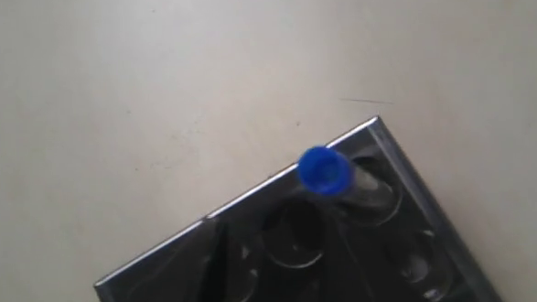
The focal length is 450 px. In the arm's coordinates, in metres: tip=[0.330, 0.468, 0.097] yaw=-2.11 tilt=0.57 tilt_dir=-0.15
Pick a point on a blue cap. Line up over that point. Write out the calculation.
Blue cap: pixel (325, 170)
Where the gripper would land: (291, 243)
Offset right in the image ≈ 0.014 m
Offset up in the image ≈ 0.020 m
Image right, in the arm's axes = (cos(yaw), sin(yaw)) = (cos(-2.11), sin(-2.11)) = (-0.513, -0.858)
Image up, in the arm's axes = (-sin(yaw), cos(yaw)) = (0.858, -0.513)
Move = offset right × image right + offset up × image up = 0.014 × (-0.513, -0.858) + 0.020 × (0.858, -0.513) = (0.010, -0.022) m
Goal = tip + move = (0.330, 0.468) + (0.010, -0.022) = (0.340, 0.446) m
Length of the move = √(0.010² + (-0.022)²) = 0.024 m
Lined up before the move (within 0.02 m)? 0.024 ≥ 0.02, so no
